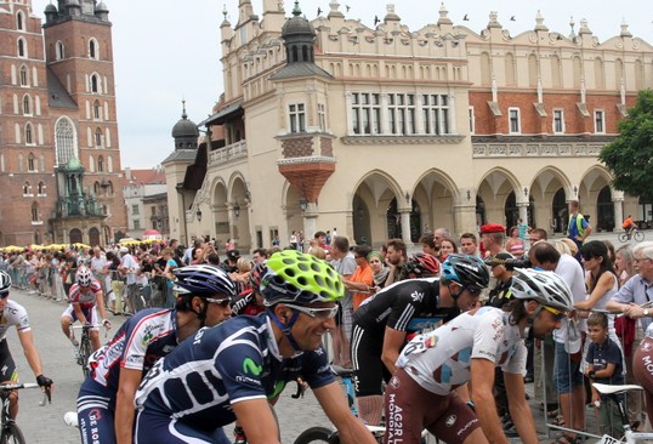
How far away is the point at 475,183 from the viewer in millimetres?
49112

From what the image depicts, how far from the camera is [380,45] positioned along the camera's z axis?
4746 centimetres

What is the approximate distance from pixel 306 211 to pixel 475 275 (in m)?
38.7

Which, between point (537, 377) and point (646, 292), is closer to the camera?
point (646, 292)

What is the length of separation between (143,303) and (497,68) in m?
42.7

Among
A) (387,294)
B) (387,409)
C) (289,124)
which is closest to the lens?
(387,409)

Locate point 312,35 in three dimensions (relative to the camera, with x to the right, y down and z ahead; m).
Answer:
(-0.63, -9.07, 45.45)

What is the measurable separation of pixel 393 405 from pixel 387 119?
1674 inches

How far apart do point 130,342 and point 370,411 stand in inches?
91.5

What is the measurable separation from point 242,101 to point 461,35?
40.7 feet

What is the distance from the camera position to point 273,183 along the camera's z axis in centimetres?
4607

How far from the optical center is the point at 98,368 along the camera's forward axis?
5514 millimetres

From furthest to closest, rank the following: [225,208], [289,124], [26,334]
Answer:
[225,208] → [289,124] → [26,334]

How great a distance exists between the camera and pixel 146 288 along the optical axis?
22346 mm

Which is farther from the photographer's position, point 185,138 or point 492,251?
point 185,138

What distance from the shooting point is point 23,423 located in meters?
11.0

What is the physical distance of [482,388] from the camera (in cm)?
460

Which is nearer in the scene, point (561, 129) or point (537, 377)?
point (537, 377)

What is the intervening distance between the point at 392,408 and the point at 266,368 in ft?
5.47

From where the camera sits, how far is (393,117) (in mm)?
47413

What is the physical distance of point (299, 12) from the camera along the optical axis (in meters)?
46.0

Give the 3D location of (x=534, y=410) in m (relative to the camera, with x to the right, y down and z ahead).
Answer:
(2.28, 2.07, 9.75)

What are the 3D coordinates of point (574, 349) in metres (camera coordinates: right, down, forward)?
(2.39, 1.23, 8.56)
